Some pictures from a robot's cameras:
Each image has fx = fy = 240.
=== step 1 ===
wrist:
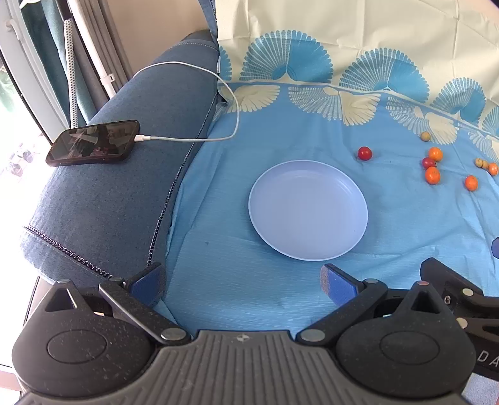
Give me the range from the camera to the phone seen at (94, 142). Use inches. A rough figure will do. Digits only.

11

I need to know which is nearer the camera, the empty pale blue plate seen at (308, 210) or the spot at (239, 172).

empty pale blue plate seen at (308, 210)

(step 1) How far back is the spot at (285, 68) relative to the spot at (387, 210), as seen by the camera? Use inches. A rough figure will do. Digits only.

8

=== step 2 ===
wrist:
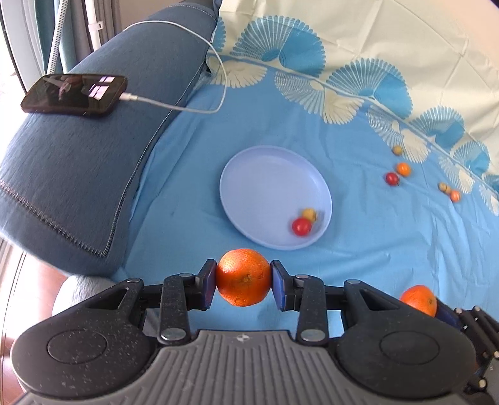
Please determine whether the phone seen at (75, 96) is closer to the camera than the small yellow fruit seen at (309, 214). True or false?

True

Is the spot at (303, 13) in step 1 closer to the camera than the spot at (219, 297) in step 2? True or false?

False

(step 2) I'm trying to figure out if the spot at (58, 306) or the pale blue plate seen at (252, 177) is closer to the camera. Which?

spot at (58, 306)

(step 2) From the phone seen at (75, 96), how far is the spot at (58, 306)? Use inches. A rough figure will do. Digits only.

10

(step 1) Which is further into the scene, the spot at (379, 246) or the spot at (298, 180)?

spot at (298, 180)

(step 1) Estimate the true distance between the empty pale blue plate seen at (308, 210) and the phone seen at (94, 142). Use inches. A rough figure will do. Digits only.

14

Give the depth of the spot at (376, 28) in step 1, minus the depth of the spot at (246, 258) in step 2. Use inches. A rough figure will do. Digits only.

12

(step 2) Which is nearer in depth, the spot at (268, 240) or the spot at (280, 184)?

spot at (268, 240)

